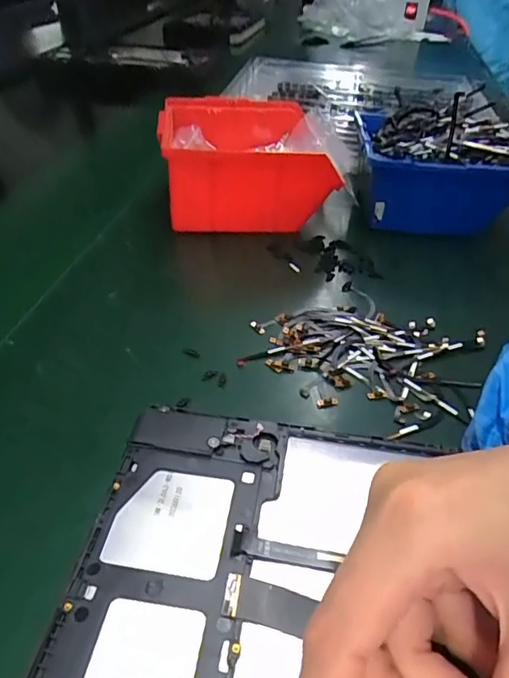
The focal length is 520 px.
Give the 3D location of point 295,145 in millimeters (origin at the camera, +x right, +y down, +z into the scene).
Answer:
(36, -173, 468)

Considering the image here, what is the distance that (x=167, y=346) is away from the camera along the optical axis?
30.1 cm

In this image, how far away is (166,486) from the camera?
0.212 metres

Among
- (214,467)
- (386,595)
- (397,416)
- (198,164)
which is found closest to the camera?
(386,595)

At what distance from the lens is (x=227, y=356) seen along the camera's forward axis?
299mm

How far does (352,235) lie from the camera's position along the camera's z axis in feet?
1.326

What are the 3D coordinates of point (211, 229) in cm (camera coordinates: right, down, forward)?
(-3.3, -8.5, 40.5)

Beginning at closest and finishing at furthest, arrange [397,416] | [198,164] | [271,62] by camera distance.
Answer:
1. [397,416]
2. [198,164]
3. [271,62]

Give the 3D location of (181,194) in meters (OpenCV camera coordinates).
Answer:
(-0.054, -0.107, 0.386)

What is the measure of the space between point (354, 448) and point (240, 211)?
8.89 inches

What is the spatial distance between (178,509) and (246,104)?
1.201 feet

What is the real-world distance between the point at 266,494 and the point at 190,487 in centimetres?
3.1

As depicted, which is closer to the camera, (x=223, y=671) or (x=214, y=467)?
(x=223, y=671)

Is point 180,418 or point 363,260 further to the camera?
point 363,260

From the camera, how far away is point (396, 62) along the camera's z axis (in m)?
0.925

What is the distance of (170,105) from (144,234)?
0.119m

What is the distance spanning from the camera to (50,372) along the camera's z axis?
286mm

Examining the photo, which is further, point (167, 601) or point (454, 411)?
point (454, 411)

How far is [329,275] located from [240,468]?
0.191 metres

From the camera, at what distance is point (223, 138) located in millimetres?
469

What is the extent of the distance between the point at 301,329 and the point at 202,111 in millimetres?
244

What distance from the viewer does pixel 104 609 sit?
174 millimetres

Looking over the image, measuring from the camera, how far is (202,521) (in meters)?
0.200
